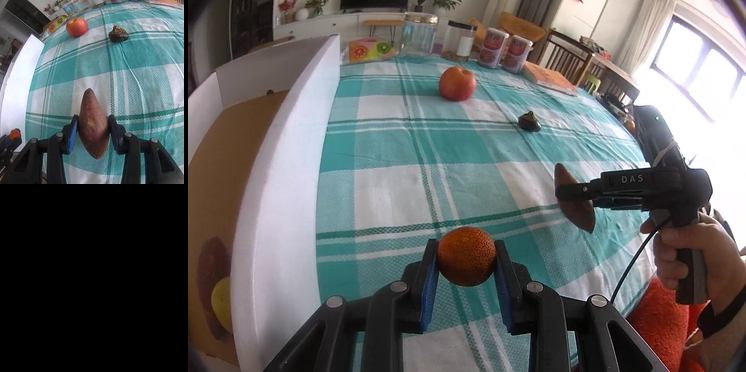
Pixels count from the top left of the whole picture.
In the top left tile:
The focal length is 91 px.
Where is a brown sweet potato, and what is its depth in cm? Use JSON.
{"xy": [93, 130], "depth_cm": 9.2}
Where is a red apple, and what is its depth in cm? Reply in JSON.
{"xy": [76, 27], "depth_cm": 20.3}
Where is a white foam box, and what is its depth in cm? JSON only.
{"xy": [18, 75], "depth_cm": 23.8}
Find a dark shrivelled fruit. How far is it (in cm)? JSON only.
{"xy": [118, 34], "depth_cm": 14.3}
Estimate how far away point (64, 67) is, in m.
0.219
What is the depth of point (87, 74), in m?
0.176
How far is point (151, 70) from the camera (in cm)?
12.3
